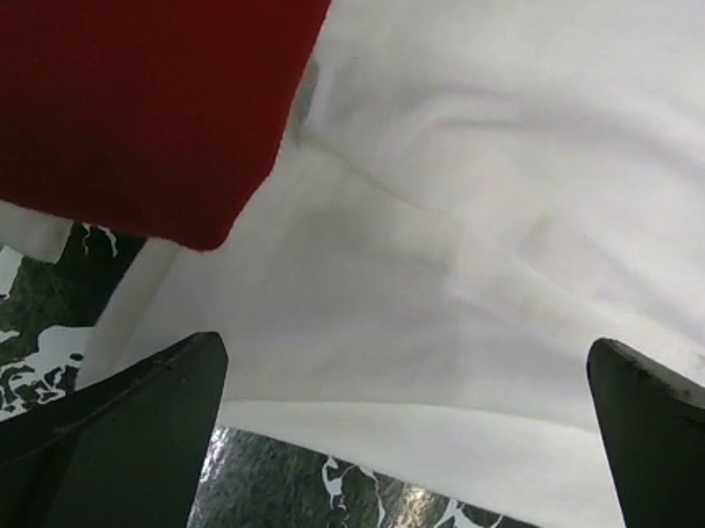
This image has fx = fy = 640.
[request] The point at (x=231, y=301) closer than 400 millimeters to the lens?
[reply] yes
[request] I'd like the distance from the camera to the point at (x=90, y=242). Measure in mm.
[reply] 175
[request] Estimate depth: the point at (x=566, y=167). Measure in mm.
[reply] 215
[request] What's the straight distance from the point at (x=345, y=357) over to the point at (x=615, y=409) in mm?
[reply] 94
[request] The point at (x=615, y=409) and the point at (x=345, y=357): which of them is farther from the lens?
[reply] point at (x=345, y=357)
[request] Say which is more distant from the camera: the point at (x=77, y=331) or the point at (x=7, y=527).
[reply] point at (x=77, y=331)
